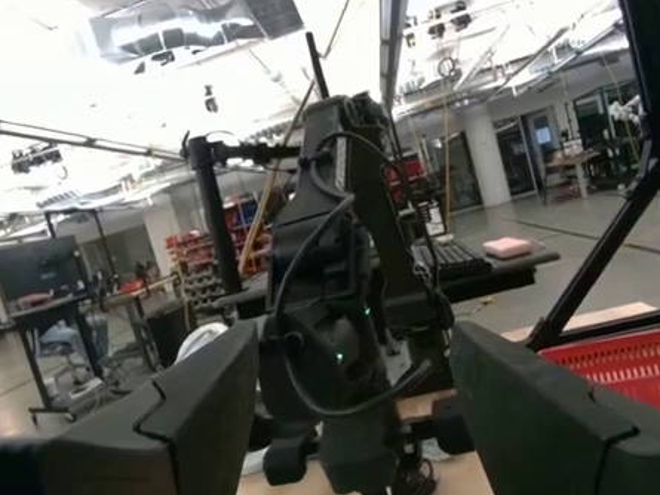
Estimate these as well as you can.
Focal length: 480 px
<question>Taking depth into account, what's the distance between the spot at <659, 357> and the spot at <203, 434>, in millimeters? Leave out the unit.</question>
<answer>683</answer>
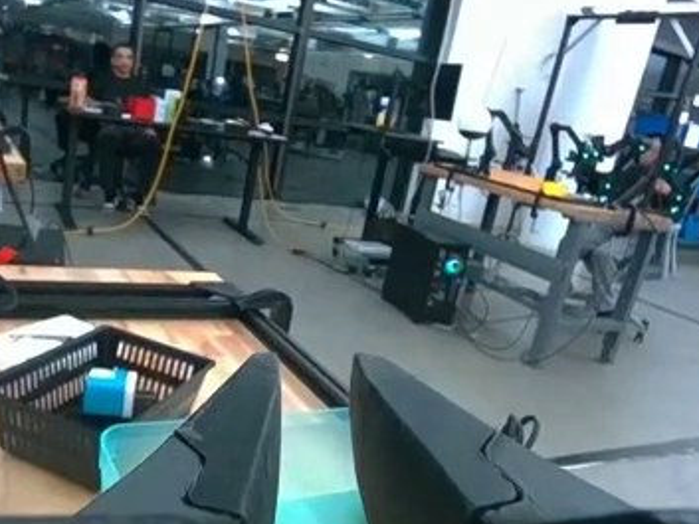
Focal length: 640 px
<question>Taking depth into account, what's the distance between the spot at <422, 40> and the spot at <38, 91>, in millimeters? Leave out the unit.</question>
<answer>3197</answer>
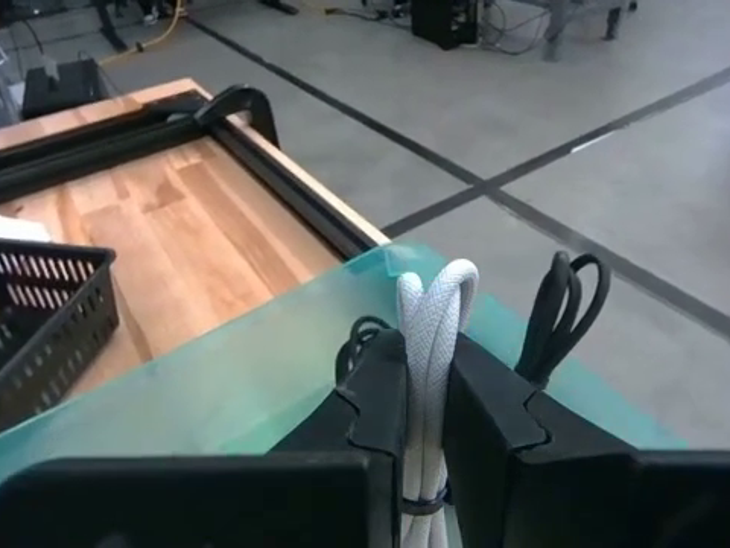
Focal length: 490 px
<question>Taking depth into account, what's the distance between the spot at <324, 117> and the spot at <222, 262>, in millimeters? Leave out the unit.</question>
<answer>2199</answer>
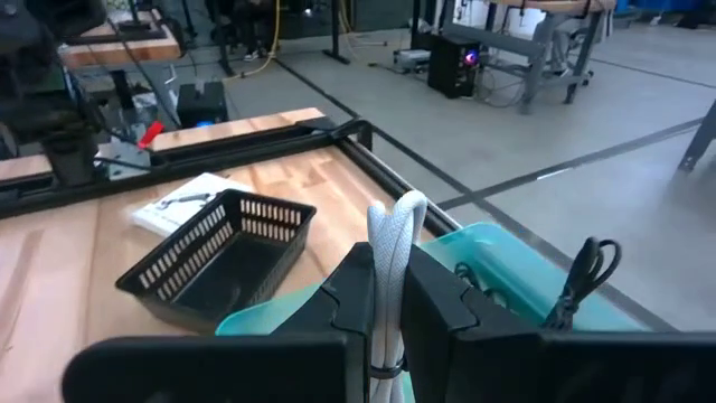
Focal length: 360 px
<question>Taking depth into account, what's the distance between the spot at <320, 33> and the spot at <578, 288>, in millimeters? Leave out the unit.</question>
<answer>4990</answer>
